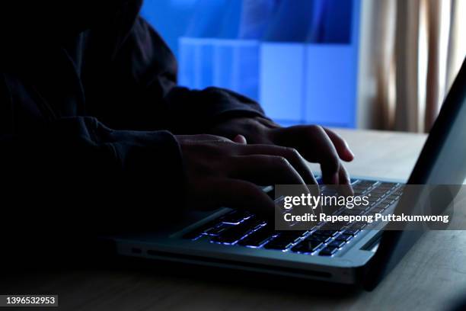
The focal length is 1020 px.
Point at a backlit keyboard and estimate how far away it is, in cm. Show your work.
Location: (298, 239)
Opposite edges: (184, 238), (399, 197)
Size in the image = sqrt((399 - 184)^2 + (238 - 197)^2) = 219 px
True size: about 20.5 cm
Depth = focal length * true size / size in the image = 1020 * 20.5 / 219 = 95.5 cm
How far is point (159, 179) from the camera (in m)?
0.985
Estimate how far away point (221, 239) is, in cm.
93.7
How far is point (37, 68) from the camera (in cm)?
129.9
